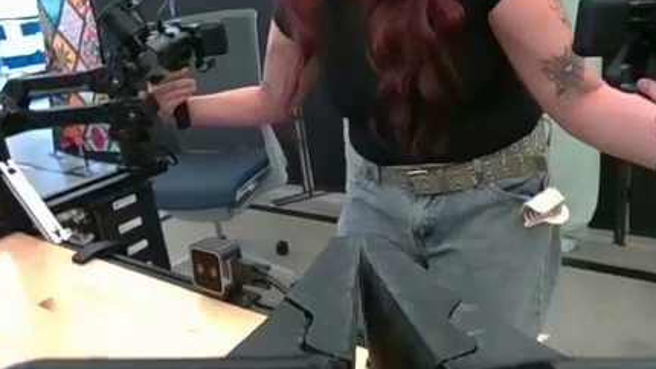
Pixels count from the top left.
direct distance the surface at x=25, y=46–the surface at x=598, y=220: 458.2cm
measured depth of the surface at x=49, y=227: 67.4cm
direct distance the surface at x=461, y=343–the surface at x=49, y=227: 73.5cm
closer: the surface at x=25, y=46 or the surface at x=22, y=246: the surface at x=22, y=246
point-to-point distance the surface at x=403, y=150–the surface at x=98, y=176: 55.7cm
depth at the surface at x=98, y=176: 89.0cm
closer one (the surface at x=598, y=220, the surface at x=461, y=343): the surface at x=461, y=343
